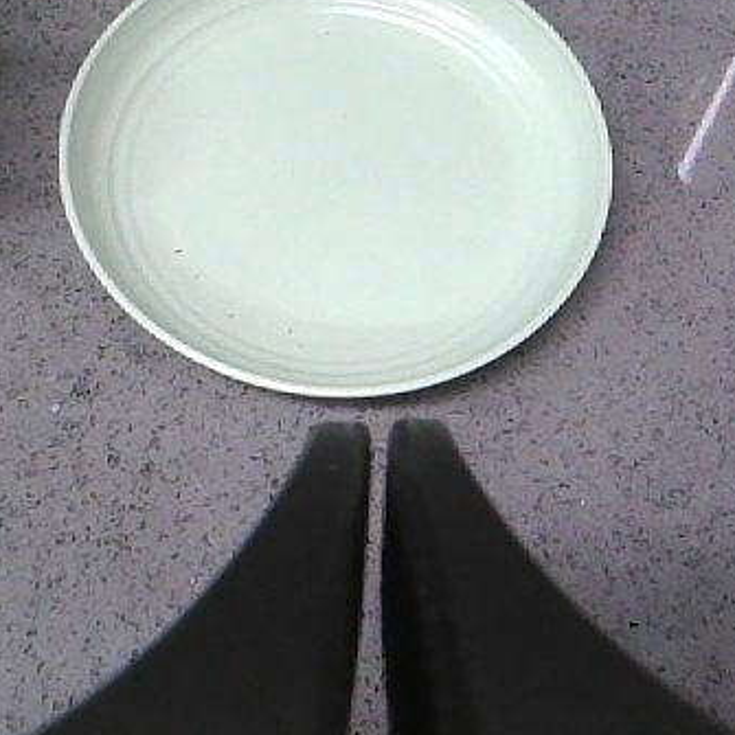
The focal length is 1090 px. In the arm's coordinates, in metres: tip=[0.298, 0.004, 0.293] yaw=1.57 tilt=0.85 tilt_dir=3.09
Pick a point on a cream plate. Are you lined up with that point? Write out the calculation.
Cream plate: at (334, 154)
Going straight down, the gripper lands at: (318, 694)
Error right in the picture ≈ 0.000 m
Error up in the picture ≈ 0.188 m
Picture right, in the arm's axes = (cos(yaw), sin(yaw)) = (cos(1.57), sin(1.57)) = (0.001, 1.000)
Picture up, in the arm's axes = (-sin(yaw), cos(yaw)) = (-1.000, 0.001)
Move = error right · picture right + error up · picture up = 0.000 · (0.001, 1.000) + 0.188 · (-1.000, 0.001) = (-0.188, 0.000) m
Target = tip + move = (0.298, 0.004) + (-0.188, 0.000) = (0.110, 0.004) m
Length of the move = √((-0.188)² + 0.000²) = 0.188 m
Lined up (within 0.02 m)? 0.188 ≥ 0.02, so no
